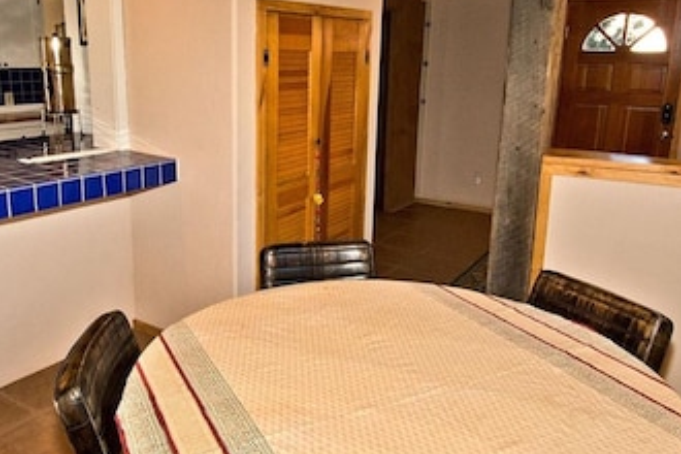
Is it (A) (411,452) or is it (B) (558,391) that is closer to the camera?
(A) (411,452)

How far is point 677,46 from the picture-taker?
5.12 meters

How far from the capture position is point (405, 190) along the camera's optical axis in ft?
19.7

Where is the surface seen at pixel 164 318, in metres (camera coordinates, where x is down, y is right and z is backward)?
(0.48, -0.95, -3.20)

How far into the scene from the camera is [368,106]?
3650mm

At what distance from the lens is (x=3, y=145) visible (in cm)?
320

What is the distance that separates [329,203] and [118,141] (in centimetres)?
121

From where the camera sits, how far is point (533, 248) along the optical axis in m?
2.86

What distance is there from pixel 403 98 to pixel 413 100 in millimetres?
232

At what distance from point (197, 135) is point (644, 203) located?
199cm

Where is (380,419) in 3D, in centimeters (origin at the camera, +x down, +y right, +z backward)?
(41, 8, -135)

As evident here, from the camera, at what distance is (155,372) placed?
1.49 m

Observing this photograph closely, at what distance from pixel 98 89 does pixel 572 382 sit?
265 cm

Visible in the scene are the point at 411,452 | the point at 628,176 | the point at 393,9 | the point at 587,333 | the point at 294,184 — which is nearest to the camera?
the point at 411,452

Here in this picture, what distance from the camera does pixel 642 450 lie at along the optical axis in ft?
4.32

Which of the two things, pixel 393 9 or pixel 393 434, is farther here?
pixel 393 9

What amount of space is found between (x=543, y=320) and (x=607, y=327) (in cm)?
18

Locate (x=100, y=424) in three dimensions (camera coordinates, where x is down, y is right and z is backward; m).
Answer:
(0.43, -0.54, -1.34)

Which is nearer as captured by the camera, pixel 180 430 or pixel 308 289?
pixel 180 430

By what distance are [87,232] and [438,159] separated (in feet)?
12.8

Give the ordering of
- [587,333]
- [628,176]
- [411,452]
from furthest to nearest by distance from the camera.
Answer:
[628,176]
[587,333]
[411,452]

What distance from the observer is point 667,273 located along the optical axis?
8.87ft

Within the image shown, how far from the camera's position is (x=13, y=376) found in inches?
109
